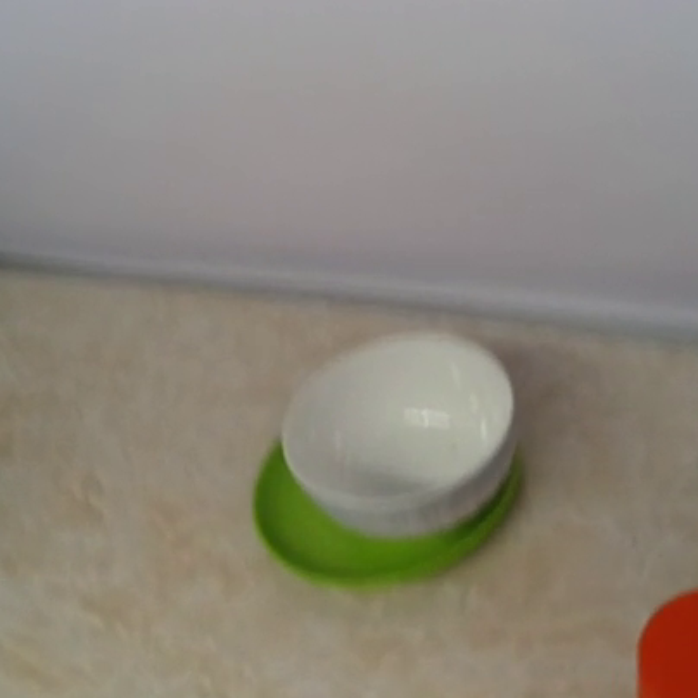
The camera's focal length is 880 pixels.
the white bowl depth from viewpoint: 48.2 centimetres
true width of the white bowl: 11.7 centimetres
camera range to the green plate: 46.8 centimetres
